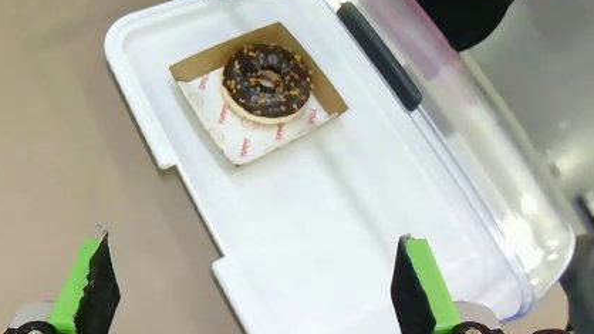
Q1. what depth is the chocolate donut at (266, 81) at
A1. 20.7 inches

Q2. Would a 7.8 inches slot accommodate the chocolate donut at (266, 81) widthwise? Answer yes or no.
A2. yes

